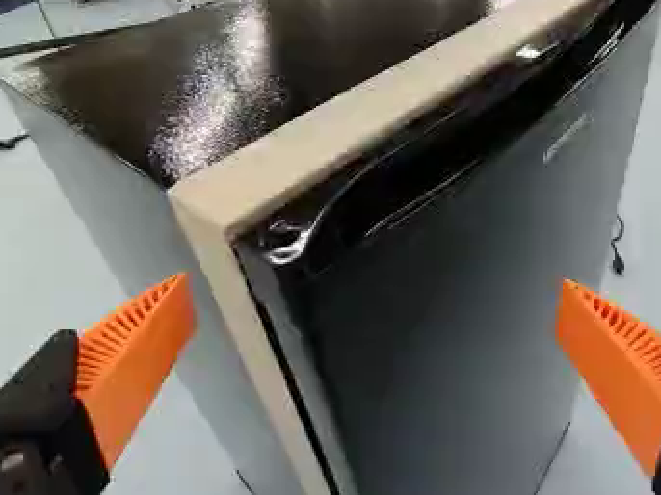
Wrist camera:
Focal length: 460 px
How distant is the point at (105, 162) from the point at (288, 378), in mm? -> 162 millimeters
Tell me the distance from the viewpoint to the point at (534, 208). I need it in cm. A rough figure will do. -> 31 centimeters
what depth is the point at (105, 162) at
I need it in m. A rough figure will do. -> 0.28 meters
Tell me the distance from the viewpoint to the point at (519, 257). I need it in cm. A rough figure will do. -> 33 centimeters
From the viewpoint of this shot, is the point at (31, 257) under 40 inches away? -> No
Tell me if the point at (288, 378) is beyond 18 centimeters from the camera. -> Yes
